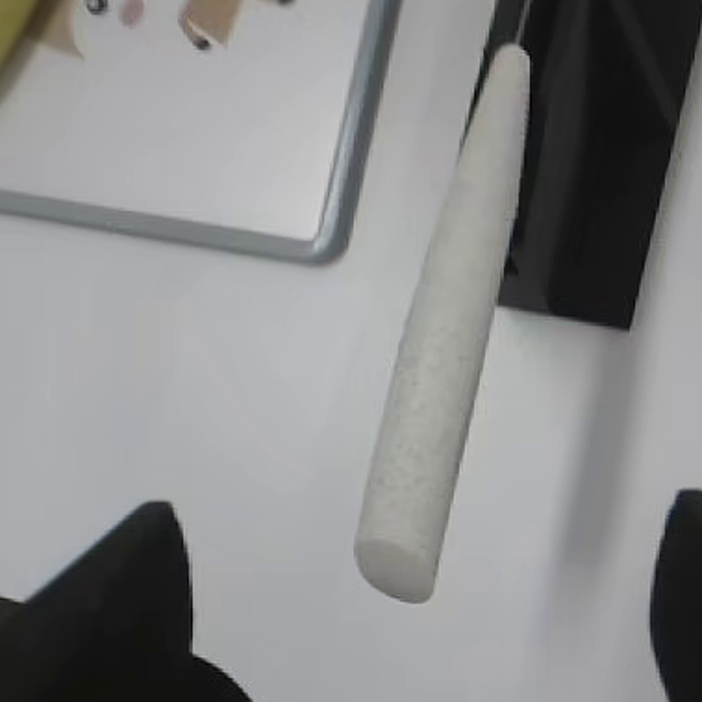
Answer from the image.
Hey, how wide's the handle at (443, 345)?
roughly 2 centimetres
